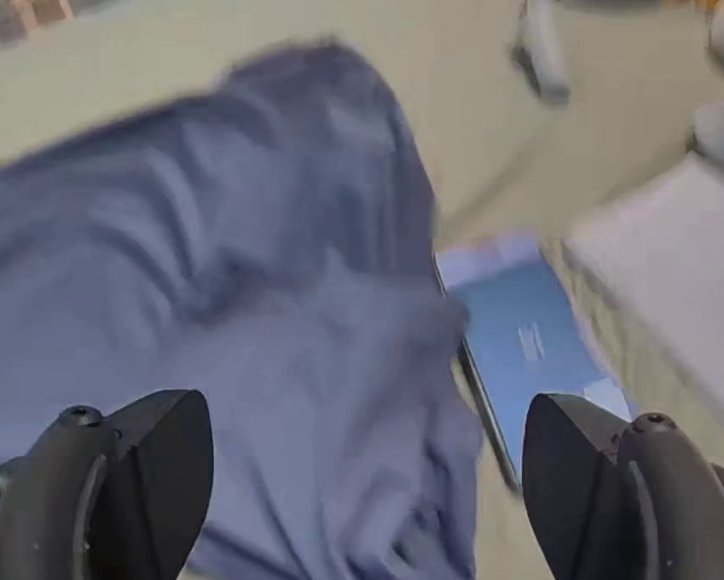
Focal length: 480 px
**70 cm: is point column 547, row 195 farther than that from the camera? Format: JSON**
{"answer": false}

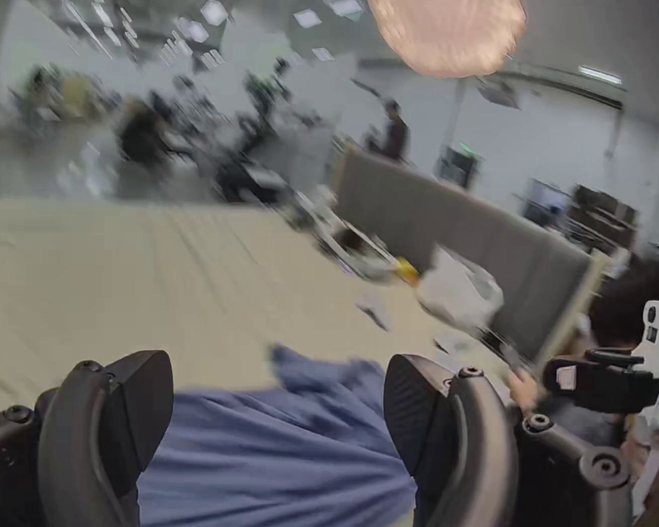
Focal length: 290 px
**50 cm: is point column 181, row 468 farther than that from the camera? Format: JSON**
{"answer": false}

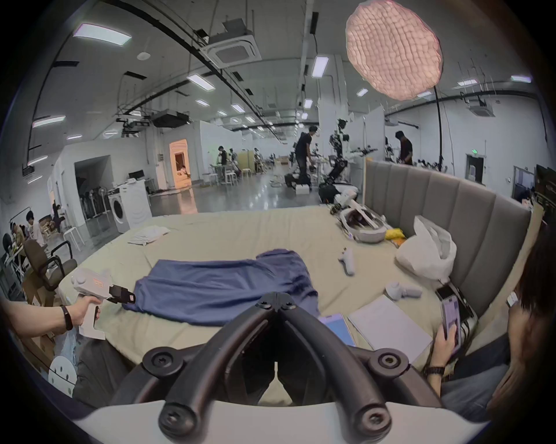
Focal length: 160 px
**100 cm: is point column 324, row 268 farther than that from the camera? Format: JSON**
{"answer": false}

